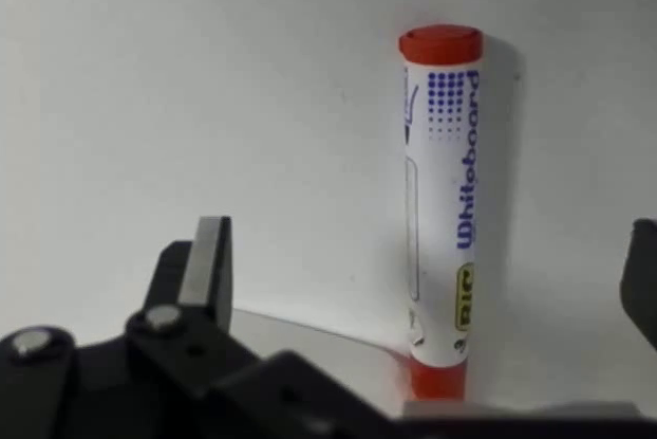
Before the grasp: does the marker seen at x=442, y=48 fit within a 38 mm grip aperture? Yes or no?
Yes

